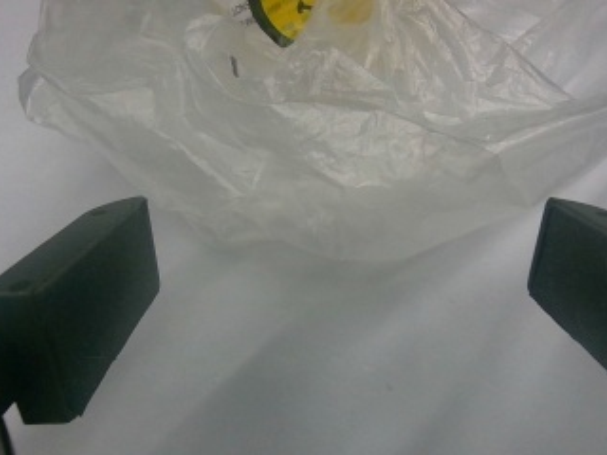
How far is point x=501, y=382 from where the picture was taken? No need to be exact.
That's 12 cm.
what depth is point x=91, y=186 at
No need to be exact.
Looks like 17 cm.
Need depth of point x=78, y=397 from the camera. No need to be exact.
Depth: 7 cm.
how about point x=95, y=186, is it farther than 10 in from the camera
no
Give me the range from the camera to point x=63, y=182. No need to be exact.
Its depth is about 18 cm.
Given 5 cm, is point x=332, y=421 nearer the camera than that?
no
